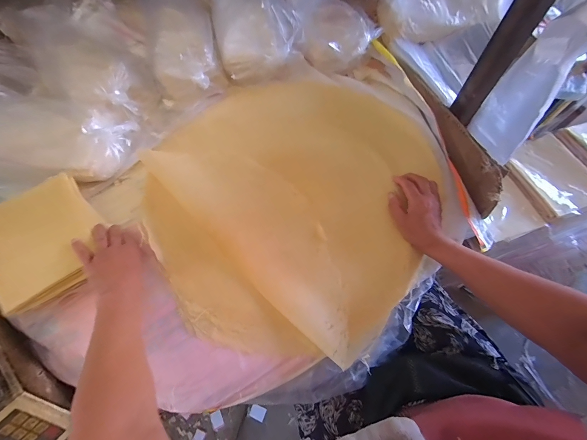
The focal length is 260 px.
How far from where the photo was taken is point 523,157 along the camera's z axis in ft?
2.257

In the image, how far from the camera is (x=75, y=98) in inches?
20.57

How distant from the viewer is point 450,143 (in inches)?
20.42

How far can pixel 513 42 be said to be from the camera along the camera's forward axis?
0.414 metres

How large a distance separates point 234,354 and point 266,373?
58mm

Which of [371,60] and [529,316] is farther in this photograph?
[371,60]

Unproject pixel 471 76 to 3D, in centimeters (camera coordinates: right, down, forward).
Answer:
(32.4, -26.1, 48.0)

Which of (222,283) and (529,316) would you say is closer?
(529,316)

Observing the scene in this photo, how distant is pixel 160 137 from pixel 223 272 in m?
0.326

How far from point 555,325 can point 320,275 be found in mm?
294

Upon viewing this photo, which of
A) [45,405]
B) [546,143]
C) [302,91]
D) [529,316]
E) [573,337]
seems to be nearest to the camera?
[573,337]

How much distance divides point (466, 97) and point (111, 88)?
0.703m

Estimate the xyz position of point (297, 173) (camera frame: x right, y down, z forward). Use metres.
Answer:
(0.007, -0.094, 0.528)

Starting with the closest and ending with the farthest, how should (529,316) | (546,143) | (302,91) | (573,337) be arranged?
(573,337) < (529,316) < (302,91) < (546,143)

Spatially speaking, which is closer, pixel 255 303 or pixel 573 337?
pixel 573 337

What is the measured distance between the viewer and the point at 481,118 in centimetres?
52.7

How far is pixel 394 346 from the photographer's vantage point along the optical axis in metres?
0.452

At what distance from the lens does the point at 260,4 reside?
1.852ft

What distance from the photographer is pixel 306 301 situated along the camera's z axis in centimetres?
42.8

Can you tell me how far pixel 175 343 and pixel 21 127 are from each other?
1.633 feet

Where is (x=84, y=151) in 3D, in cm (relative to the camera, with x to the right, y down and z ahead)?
(-39.6, -13.0, 50.1)

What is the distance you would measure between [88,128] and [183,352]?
0.443 meters

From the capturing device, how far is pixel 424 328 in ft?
1.575
